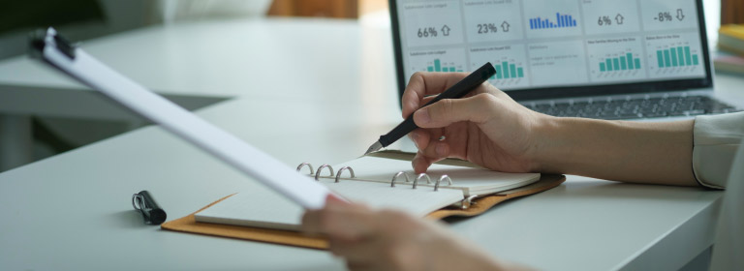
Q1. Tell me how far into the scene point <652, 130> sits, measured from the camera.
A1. 1.08 m

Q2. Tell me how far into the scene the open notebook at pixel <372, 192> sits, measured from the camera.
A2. 1.02 m

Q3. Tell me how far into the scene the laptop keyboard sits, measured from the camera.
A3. 1.32 m

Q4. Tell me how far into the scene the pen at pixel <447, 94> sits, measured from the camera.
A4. 1.12 m

